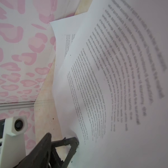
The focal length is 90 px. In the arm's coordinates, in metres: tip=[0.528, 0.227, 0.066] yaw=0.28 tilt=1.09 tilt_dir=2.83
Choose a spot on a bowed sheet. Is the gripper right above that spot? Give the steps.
Bowed sheet: at (135, 102)
Spot straight below the gripper: (112, 127)
Gap right in the picture ≈ 0.029 m
Gap up in the picture ≈ 0.033 m
Picture right, in the arm's axes = (cos(yaw), sin(yaw)) = (cos(0.28), sin(0.28)) = (0.961, 0.276)
Picture up, in the arm's axes = (-sin(yaw), cos(yaw)) = (-0.276, 0.961)
Move = gap right · picture right + gap up · picture up = 0.029 · (0.961, 0.276) + 0.033 · (-0.276, 0.961) = (0.019, 0.040) m
Goal = tip + move = (0.528, 0.227) + (0.019, 0.040) = (0.547, 0.267) m
Length of the move = √(0.019² + 0.040²) = 0.044 m
Lined up (within 0.02 m)? 0.044 ≥ 0.02, so no
